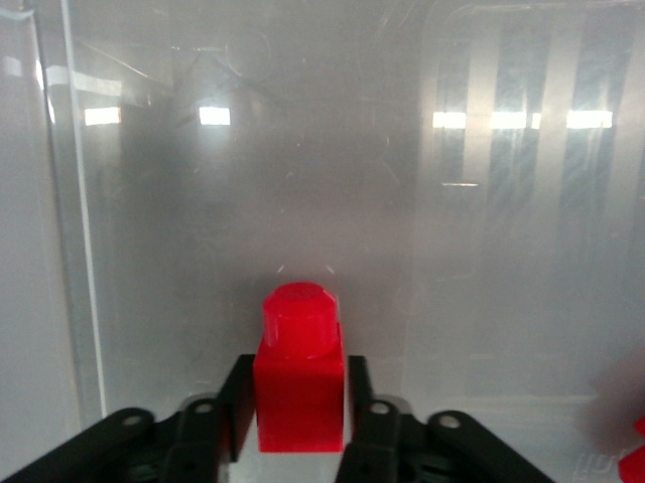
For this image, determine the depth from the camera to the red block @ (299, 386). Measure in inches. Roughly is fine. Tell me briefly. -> 5 inches.
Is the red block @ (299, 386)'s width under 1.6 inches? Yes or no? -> yes
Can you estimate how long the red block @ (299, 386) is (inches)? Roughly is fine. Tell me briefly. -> That's around 2 inches.
